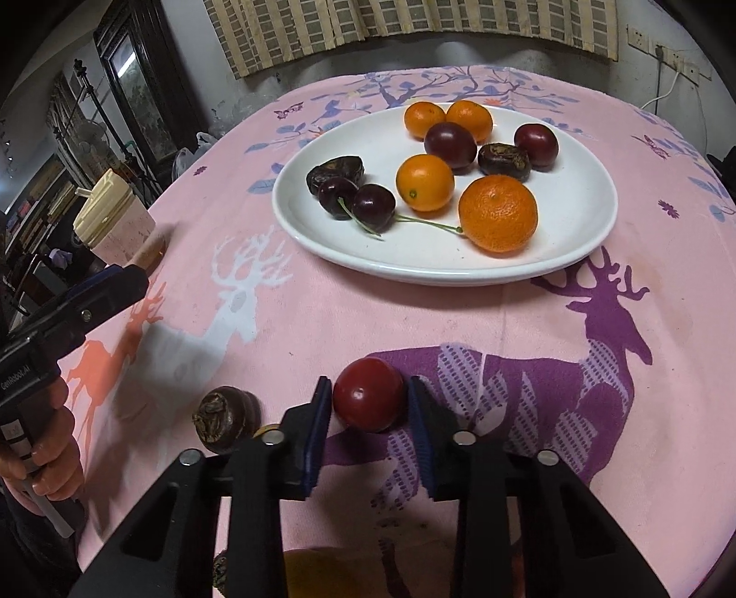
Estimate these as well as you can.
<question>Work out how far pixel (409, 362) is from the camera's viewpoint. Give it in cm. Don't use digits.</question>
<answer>thirteen centimetres</answer>
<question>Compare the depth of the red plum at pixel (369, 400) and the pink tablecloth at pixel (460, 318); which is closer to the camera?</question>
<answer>the red plum</answer>
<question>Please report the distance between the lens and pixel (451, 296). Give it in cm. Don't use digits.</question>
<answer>fourteen centimetres</answer>
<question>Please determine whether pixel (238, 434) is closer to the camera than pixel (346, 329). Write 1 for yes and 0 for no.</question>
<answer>1</answer>
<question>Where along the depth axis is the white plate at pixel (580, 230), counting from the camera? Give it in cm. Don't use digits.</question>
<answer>thirteen centimetres</answer>
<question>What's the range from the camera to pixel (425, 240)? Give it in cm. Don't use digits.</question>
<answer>sixteen centimetres</answer>
